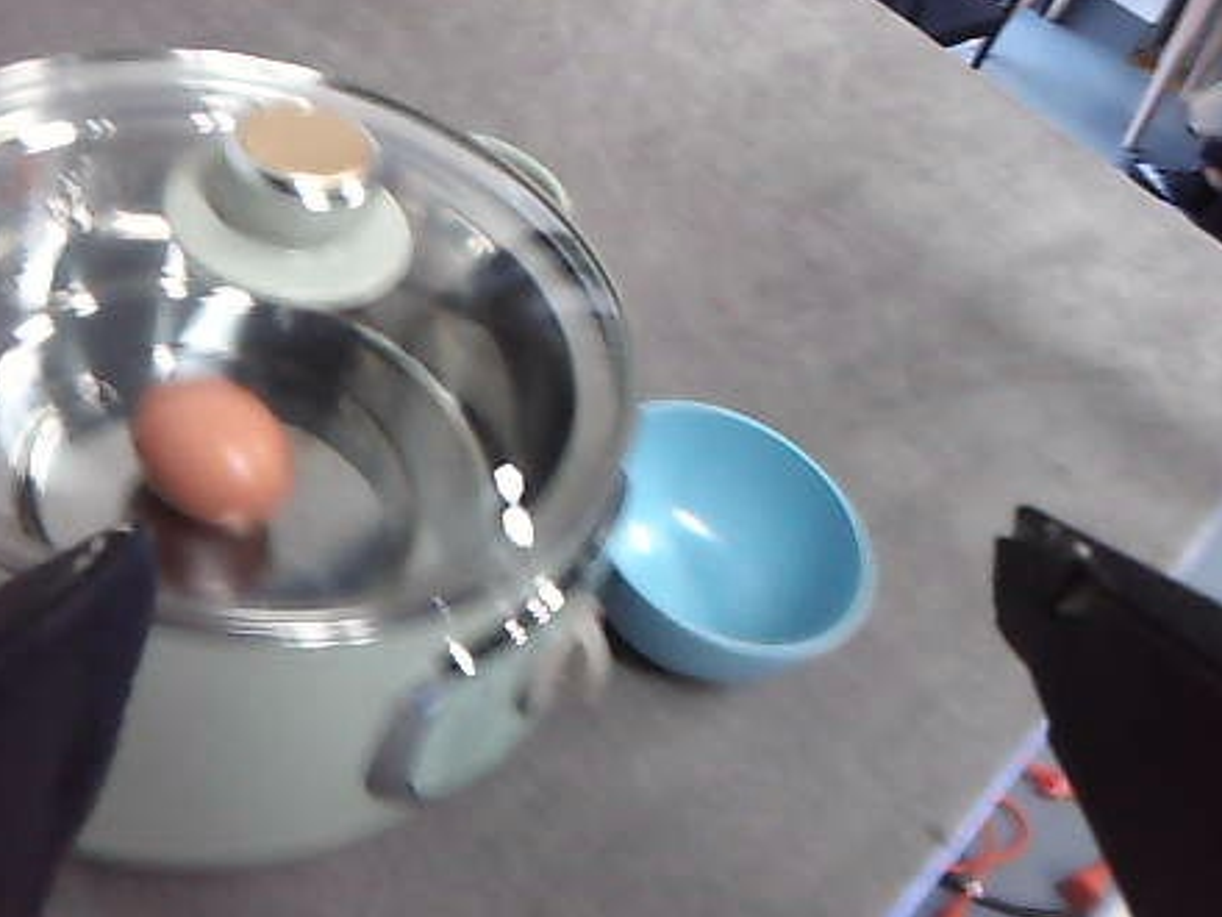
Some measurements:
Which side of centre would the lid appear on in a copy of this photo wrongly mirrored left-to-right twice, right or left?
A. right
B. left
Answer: B
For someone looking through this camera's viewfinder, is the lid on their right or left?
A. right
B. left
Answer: B
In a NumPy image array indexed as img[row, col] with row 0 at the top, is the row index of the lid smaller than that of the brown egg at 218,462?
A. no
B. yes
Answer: B
